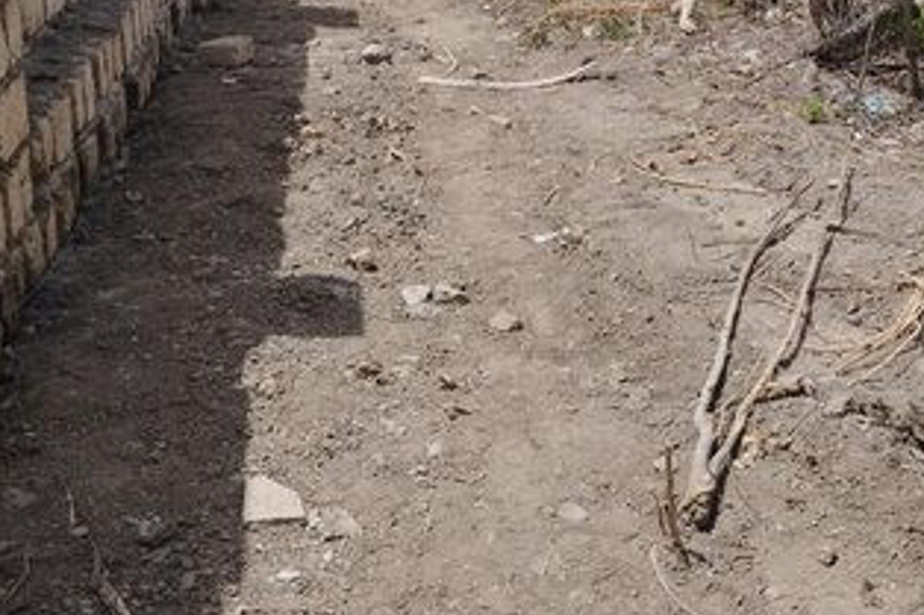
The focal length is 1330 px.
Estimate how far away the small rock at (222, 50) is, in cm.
624.6
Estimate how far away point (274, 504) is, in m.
3.074
